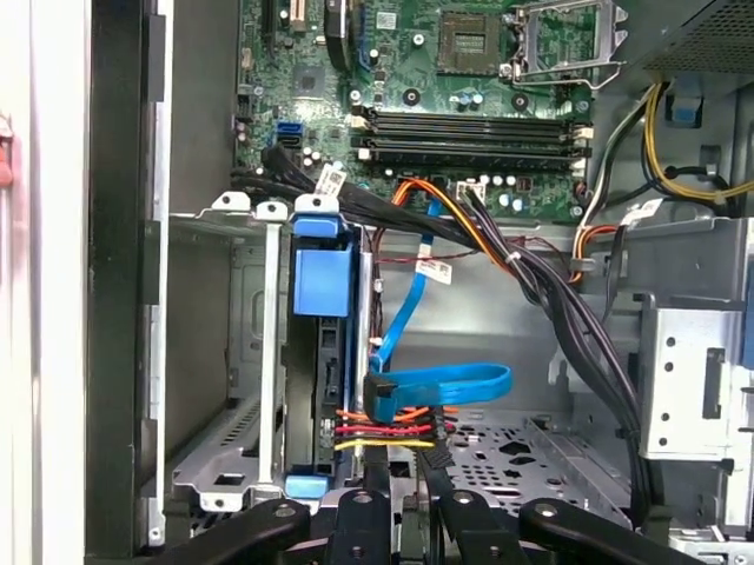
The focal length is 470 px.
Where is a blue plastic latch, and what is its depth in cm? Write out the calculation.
Position in the image: (304, 487)
Opposite edges: (285, 487), (328, 487)
Apparent size = 328 − 285 = 43 px
Physical size ≈ 1.7 cm
Distance = focal length × physical size / apparent size = 470 × 1.7 / 43 = 18.6 cm
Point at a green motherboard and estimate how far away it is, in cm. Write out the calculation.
Position in the image: (420, 102)
Opposite edges: (239, 94), (589, 114)
Apparent size = √((589 − 239)² + (114 − 94)²) = 351 px
Physical size ≈ 24.1 cm
Distance = focal length × physical size / apparent size = 470 × 24.1 / 351 = 32.3 cm
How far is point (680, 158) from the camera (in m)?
0.333
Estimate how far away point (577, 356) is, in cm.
22.5
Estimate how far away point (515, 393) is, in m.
0.349
